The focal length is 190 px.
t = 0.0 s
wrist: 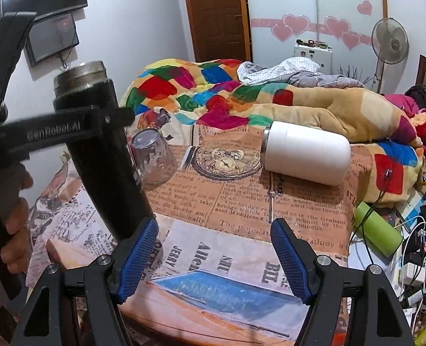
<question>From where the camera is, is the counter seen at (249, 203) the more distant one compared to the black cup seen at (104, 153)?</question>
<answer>yes</answer>
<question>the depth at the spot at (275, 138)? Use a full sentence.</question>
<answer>Along the camera's viewing axis, the spot at (275, 138) is 27.6 cm out.</answer>
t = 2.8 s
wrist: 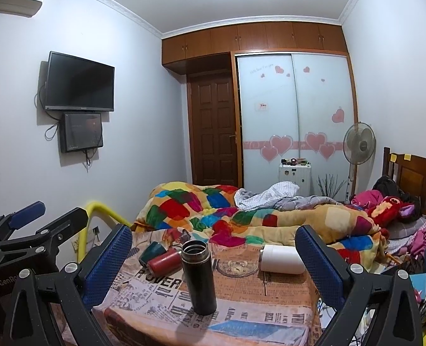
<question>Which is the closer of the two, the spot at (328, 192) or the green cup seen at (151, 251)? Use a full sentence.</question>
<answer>Of the green cup seen at (151, 251) and the spot at (328, 192), the one nearer the lens is the green cup seen at (151, 251).</answer>
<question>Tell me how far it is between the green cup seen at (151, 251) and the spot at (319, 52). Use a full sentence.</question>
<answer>The straight-line distance between the green cup seen at (151, 251) and the spot at (319, 52) is 266.8 cm.</answer>
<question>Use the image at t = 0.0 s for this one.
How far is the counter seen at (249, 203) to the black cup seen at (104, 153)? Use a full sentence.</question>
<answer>Going straight from the counter seen at (249, 203) to the black cup seen at (104, 153) covers 22.2 cm.</answer>
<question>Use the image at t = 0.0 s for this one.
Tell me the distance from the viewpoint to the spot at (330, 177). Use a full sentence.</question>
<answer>The camera is separated from the spot at (330, 177) by 25.8 cm.</answer>
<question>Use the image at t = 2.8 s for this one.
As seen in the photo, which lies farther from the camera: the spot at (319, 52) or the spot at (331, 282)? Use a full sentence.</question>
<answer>Between the spot at (319, 52) and the spot at (331, 282), the one lying at greater depth is the spot at (319, 52).</answer>
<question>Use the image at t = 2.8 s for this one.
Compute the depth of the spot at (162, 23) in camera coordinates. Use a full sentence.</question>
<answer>Looking through the camera, the spot at (162, 23) is about 197.9 cm away.</answer>
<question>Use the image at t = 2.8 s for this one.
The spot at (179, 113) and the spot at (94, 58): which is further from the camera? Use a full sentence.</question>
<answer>Seen from the camera, of the spot at (179, 113) and the spot at (94, 58) the further one is the spot at (179, 113).</answer>
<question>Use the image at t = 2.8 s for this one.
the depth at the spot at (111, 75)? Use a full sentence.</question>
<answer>Along the camera's viewing axis, the spot at (111, 75) is 146.0 cm out.</answer>
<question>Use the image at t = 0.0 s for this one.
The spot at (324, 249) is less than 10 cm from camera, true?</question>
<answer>no</answer>
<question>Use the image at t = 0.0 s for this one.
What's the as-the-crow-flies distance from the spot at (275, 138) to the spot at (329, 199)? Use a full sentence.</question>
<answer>The distance separating the spot at (275, 138) and the spot at (329, 199) is roughly 13.3 cm.</answer>
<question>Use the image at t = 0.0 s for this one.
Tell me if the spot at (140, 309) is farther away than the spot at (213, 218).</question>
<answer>no</answer>
